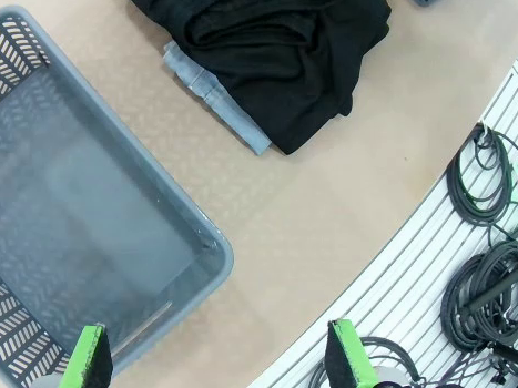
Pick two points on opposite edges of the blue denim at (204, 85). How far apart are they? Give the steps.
Physical size ≈ 15.5 cm
Edges: (164, 47), (268, 145)
Size in pixels = √((268 - 164)² + (145 - 47)²) = 143 px
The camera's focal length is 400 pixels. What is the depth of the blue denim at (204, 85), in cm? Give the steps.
Distance from the camera = focal length · physical size / size in pixels = 400 · 15.5 / 143 = 43.4 cm
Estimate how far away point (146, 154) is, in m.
0.299
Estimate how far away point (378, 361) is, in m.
0.584
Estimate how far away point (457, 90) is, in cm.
46.0
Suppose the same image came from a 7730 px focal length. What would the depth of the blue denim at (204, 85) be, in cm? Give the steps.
Distance from the camera = focal length · physical size / size in pixels = 7730 · 15.5 / 143 = 837.9 cm
